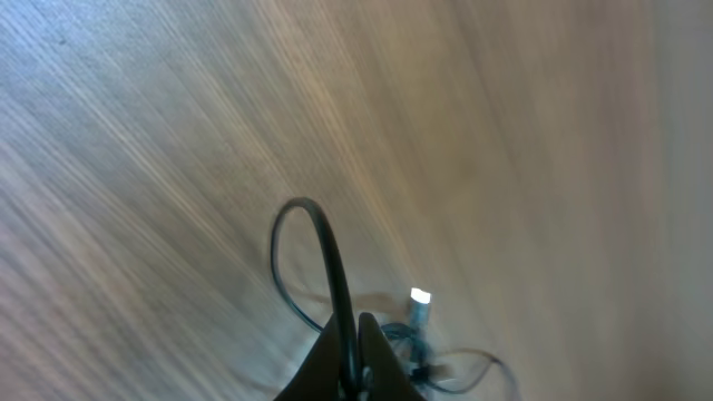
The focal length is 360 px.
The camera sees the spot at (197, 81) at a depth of 17.4 cm.
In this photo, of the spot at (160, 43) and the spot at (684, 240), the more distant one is the spot at (684, 240).
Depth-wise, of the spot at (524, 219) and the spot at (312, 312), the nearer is the spot at (312, 312).
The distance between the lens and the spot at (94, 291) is 16.8 cm.
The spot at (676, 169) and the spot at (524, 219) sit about 26.8 cm from each other.
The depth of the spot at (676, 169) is 45.0 cm.
